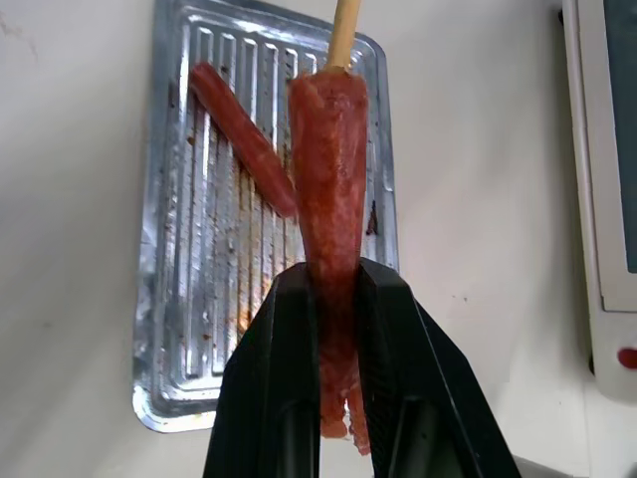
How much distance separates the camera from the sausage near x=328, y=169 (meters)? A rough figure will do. It's roughly 0.08 m from the lens.
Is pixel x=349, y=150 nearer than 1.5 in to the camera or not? No
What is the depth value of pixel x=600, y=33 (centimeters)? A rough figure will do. Its depth is about 26 cm.
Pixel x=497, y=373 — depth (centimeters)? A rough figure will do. The camera is 26 cm from pixel x=497, y=373.
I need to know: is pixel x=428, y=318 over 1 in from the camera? Yes
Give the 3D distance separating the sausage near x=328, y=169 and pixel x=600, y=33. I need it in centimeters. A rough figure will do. Approximately 29 cm.
